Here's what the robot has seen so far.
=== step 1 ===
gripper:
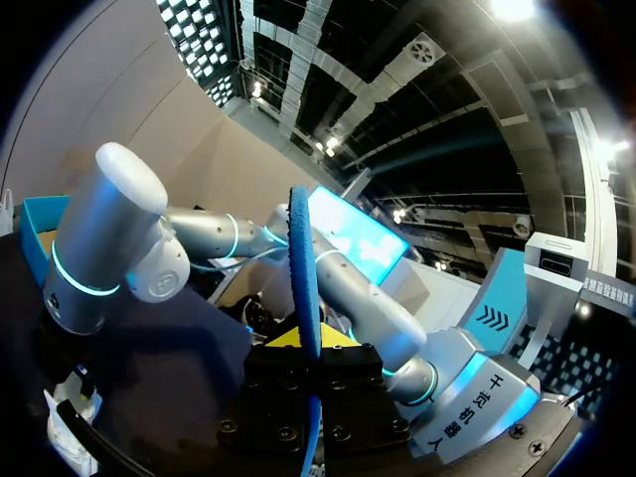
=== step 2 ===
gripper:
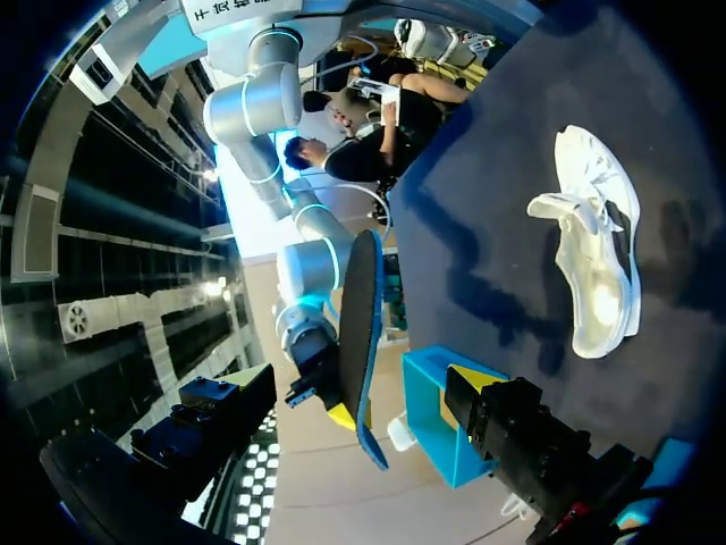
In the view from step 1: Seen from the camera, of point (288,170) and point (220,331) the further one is point (288,170).
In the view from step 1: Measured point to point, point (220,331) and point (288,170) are 1.9 meters apart.
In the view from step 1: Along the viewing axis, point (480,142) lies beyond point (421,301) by 0.7 meters.
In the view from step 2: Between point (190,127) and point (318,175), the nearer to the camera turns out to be point (318,175).
